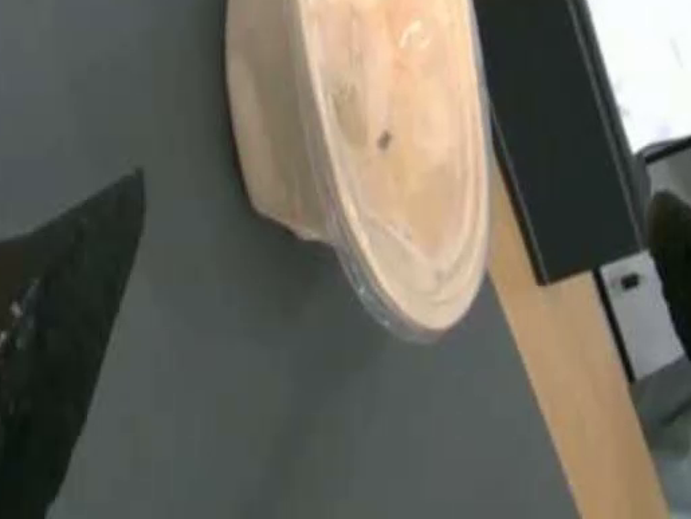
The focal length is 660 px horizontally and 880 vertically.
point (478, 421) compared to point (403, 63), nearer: Point (403, 63)
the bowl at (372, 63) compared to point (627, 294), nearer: The bowl at (372, 63)
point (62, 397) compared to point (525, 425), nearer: Point (62, 397)
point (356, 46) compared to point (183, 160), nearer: Point (183, 160)
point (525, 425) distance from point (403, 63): 22.9 cm
